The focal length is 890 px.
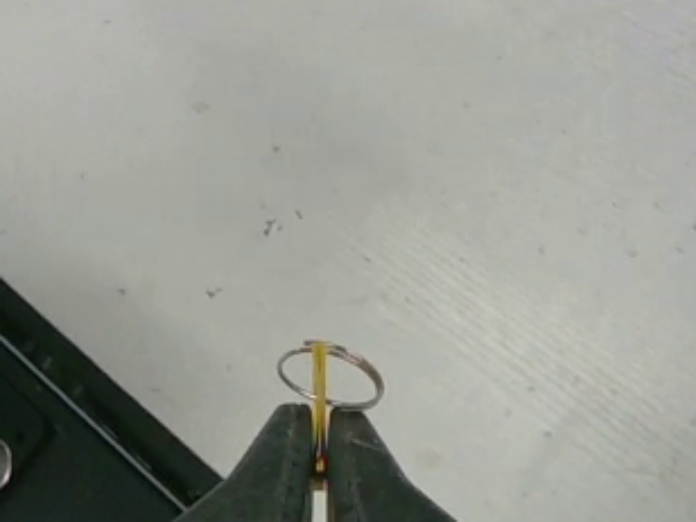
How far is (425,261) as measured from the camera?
42.0cm

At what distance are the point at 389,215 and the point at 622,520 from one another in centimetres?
17.4

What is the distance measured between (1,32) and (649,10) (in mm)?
364

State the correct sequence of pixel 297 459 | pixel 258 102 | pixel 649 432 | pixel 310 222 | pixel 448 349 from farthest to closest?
pixel 258 102 > pixel 310 222 > pixel 448 349 > pixel 649 432 > pixel 297 459

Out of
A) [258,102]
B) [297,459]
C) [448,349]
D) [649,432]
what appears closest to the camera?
[297,459]

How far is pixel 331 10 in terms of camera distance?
47.8 cm

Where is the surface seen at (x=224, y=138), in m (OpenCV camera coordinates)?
(-0.065, -0.063, 0.470)

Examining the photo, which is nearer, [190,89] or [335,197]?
[335,197]

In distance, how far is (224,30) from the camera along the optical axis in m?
0.491

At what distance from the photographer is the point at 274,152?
459 mm

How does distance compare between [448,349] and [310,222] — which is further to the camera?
[310,222]

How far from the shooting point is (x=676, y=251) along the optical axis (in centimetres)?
39.3

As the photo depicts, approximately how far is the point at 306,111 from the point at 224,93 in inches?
1.91

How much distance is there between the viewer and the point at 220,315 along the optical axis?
0.438 meters

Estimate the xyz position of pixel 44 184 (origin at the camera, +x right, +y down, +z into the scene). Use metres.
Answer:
(-0.167, -0.042, 0.490)

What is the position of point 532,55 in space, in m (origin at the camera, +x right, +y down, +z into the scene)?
(0.089, -0.100, 0.440)

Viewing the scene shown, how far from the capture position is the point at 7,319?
0.469 metres

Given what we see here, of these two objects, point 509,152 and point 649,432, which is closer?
point 649,432

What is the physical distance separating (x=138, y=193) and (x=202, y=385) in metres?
0.113

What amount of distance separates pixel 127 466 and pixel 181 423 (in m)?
0.034

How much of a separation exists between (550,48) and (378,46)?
86 millimetres

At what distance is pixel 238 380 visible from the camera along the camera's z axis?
1.394 feet

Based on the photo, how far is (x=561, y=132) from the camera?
0.424 m
